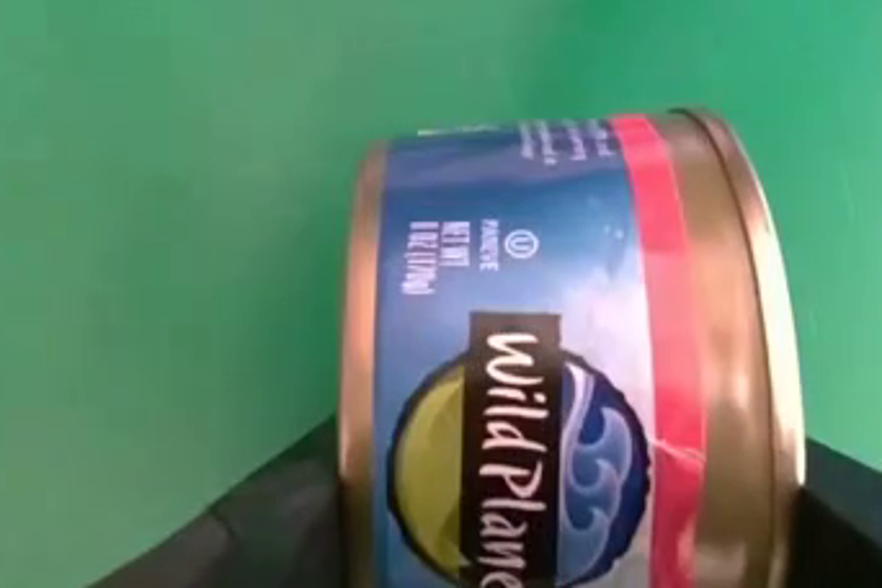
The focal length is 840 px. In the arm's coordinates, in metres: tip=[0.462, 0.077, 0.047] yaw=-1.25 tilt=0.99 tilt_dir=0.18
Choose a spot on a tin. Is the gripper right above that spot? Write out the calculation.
Tin: pixel (576, 424)
Spot straight below the gripper: (553, 437)
Gap right in the image ≈ -0.006 m, after correcting for the viewing angle (in raw pixels, the point is right of the landing spot)
Gap up in the image ≈ -0.012 m
Image right, in the arm's axes = (cos(yaw), sin(yaw)) = (cos(-1.25), sin(-1.25)) = (0.315, -0.949)
Image up, in the arm's axes = (-sin(yaw), cos(yaw)) = (0.949, 0.315)
Move = gap right × image right + gap up × image up = -0.006 × (0.315, -0.949) + (-0.012) × (0.949, 0.315) = (-0.013, 0.002) m
Goal = tip + move = (0.462, 0.077) + (-0.013, 0.002) = (0.449, 0.079) m
Distance to move = √((-0.013)² + 0.002²) = 0.013 m
Lined up (within 0.02 m)? 0.013 < 0.02, so yes
